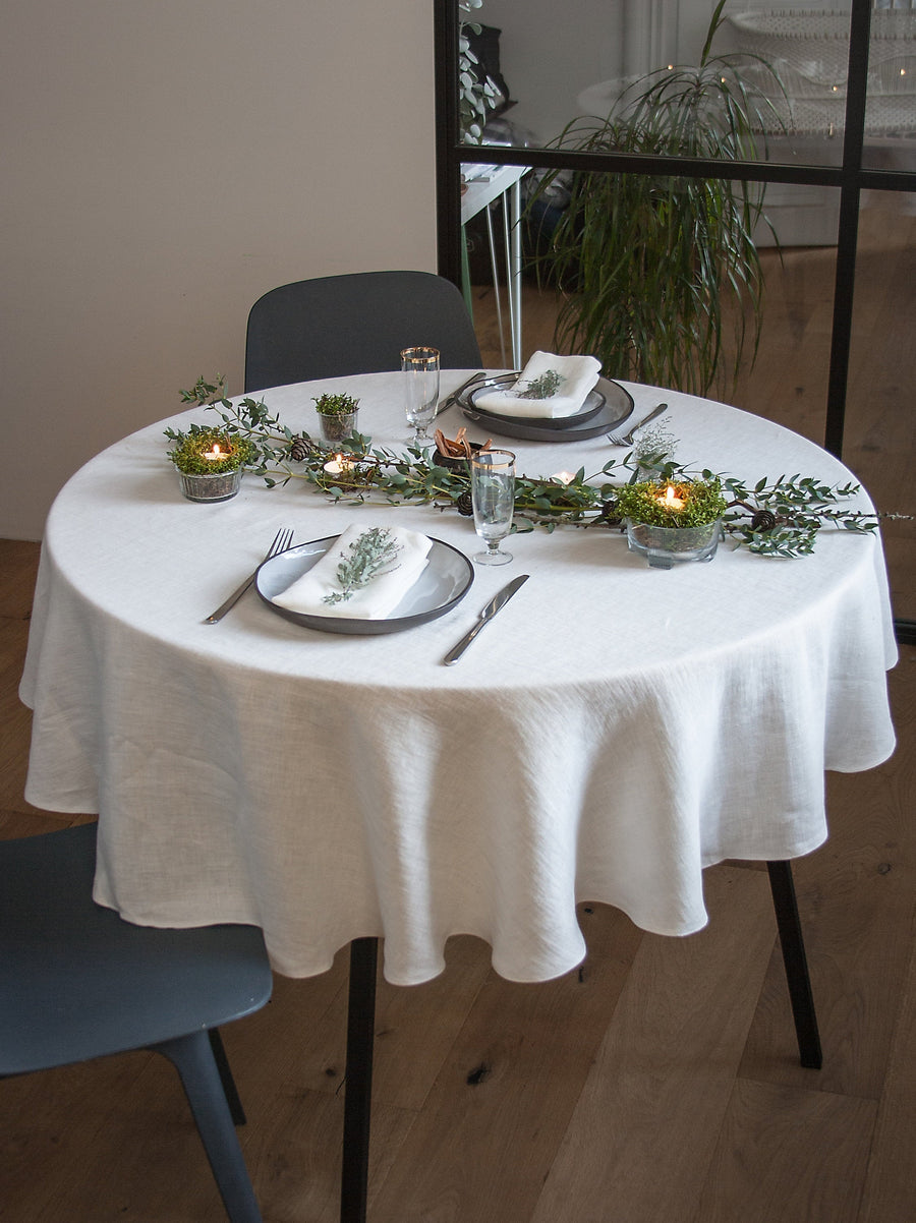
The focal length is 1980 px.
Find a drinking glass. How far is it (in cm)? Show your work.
Location: (493, 502)
Opposite edges: (493, 450), (493, 564)
Apparent size = 564 - 450 = 114 px
Real size ≈ 14.2 cm
Depth = focal length × real size / apparent size = 1980 × 14.2 / 114 = 246.6 cm
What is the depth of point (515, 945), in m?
2.321
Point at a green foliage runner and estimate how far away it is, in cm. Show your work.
Location: (539, 501)
Opposite edges: (167, 433), (875, 525)
Apparent size = √((875 - 167)² + (525 - 433)²) = 714 px
Real size ≈ 94.6 cm
Depth = focal length × real size / apparent size = 1980 × 94.6 / 714 = 262.3 cm
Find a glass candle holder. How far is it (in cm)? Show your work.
Location: (673, 542)
Opposite edges: (626, 542), (718, 542)
Apparent size = 718 - 626 = 92 px
Real size ≈ 11.3 cm
Depth = focal length × real size / apparent size = 1980 × 11.3 / 92 = 243.2 cm
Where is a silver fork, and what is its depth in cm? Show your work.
Location: (247, 582)
Opposite edges: (211, 623), (291, 527)
Apparent size = √((291 - 211)² + (623 - 527)²) = 125 px
Real size ≈ 16.1 cm
Depth = focal length × real size / apparent size = 1980 × 16.1 / 125 = 255.0 cm
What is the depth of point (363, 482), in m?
2.712
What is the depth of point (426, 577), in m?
2.443
